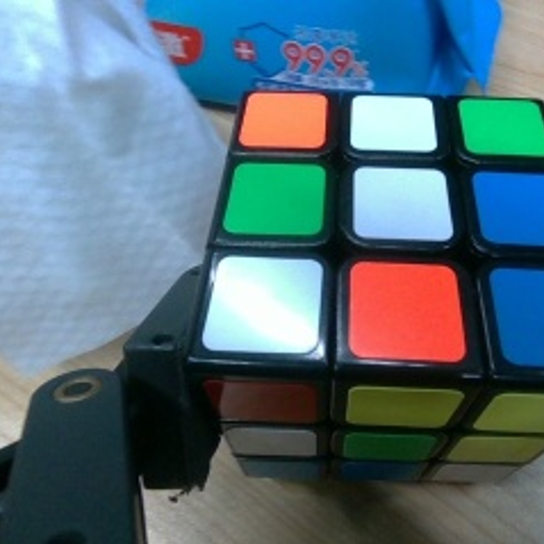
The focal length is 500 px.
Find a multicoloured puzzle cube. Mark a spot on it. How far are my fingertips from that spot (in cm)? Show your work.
Where the fingertips would meet: at (368, 301), depth ≈ 11.2 cm
Multicoloured puzzle cube: at (406, 347), depth ≈ 5.5 cm
Ahead = object depth − fingertip depth = 5.5 − 11.2 = -5.7 cm
Right of the fingertips ≈ 0.0 cm
Down from the fingertips ≈ 0.2 cm
Total distance = √(ahead² + right² + down²) = √((-5.7)² + 0.0² + 0.2²) = 5.7 cm
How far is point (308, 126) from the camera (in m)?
0.08
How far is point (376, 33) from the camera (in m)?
0.14
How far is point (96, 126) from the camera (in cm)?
8.2
